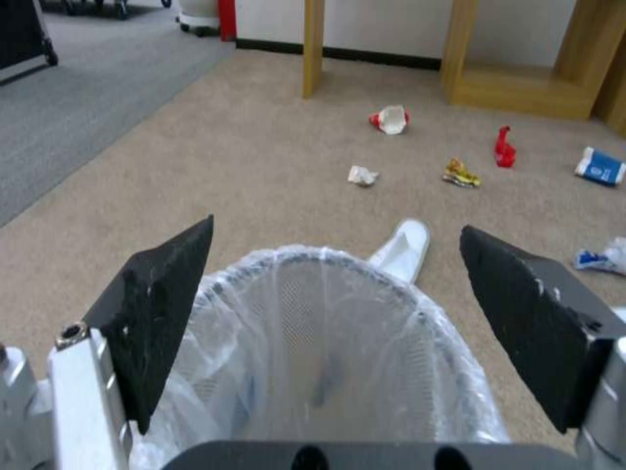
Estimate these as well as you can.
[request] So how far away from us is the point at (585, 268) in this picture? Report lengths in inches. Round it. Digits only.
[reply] 28
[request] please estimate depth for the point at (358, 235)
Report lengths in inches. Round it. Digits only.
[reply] 30
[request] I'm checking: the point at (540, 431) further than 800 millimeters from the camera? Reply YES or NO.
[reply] NO
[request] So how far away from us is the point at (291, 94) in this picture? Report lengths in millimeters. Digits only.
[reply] 1409
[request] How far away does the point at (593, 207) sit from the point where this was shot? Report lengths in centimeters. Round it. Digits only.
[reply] 88
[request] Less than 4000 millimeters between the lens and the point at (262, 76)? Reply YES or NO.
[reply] YES
